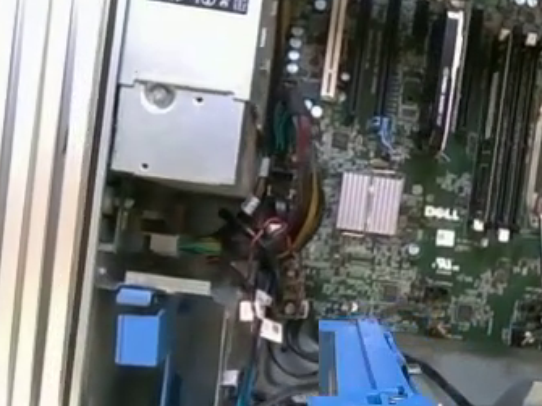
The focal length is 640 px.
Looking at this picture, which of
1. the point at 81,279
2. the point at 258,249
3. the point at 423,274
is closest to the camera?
the point at 81,279

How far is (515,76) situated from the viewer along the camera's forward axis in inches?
18.55

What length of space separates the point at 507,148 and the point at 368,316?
0.533 feet

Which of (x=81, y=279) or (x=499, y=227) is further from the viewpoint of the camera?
(x=499, y=227)

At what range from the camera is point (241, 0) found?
335 millimetres

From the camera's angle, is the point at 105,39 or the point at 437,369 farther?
the point at 437,369

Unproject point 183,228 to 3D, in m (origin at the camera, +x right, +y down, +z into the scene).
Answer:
(-0.055, 0.017, 0.415)

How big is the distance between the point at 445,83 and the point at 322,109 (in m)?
0.10

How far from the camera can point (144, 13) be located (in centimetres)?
33.6

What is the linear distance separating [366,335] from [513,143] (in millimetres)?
332

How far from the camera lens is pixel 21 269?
49.8cm

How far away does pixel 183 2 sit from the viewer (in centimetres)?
33.6

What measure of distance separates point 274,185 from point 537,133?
0.661ft

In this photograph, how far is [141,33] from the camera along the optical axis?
1.099ft

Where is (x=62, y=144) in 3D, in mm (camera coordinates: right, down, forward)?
(-158, -43, 505)

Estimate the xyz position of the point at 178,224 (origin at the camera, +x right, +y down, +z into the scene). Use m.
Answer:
(-0.057, 0.014, 0.409)

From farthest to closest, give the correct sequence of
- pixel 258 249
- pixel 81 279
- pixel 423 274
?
pixel 423 274 > pixel 258 249 > pixel 81 279

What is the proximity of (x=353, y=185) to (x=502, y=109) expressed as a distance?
4.90 inches

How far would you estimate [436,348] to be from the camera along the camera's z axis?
0.48 m

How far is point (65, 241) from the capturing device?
49.9 centimetres

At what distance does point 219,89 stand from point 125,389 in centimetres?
19.5

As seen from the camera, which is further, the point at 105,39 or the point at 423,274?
the point at 423,274

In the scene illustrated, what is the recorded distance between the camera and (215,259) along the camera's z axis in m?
0.42
